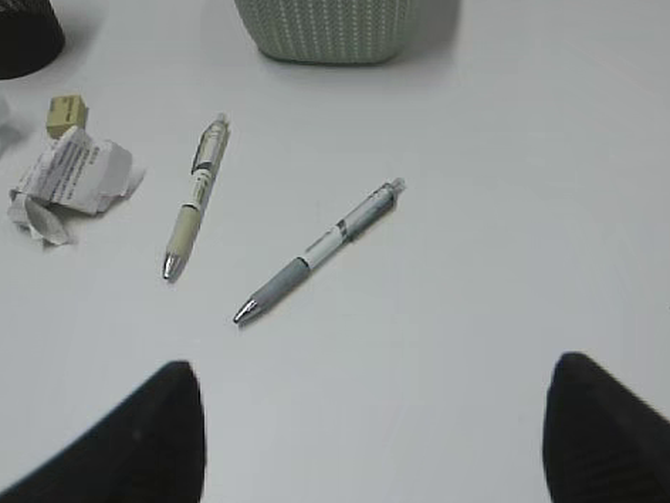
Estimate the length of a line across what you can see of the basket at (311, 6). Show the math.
Real size: about 12.8 cm
Edges: (237, 7), (416, 7)
Size in the image = 416 - 237 = 179 px
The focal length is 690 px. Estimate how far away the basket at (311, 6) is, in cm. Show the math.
Distance = focal length * real size / size in the image = 690 * 12.8 / 179 = 49.3 cm
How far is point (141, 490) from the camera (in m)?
0.092
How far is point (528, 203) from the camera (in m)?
0.444
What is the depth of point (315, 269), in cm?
41.4
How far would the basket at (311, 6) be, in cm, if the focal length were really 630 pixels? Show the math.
Distance = focal length * real size / size in the image = 630 * 12.8 / 179 = 45.1 cm
